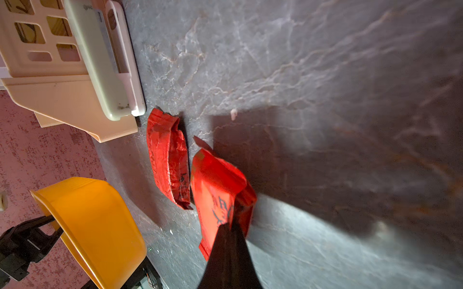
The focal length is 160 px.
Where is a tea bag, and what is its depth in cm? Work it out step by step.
Position in the image: (170, 160)
Edges: (160, 110), (177, 205)
Span in the image = sqrt((177 - 160)^2 + (205 - 110)^2) = 97 px
Physical span ≈ 9.2 cm
Distance from the camera = focal length * physical span / span in the image = 160 * 9.2 / 97 = 15.2 cm
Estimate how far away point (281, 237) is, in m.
0.107
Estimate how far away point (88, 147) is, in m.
0.613
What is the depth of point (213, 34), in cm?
9.9
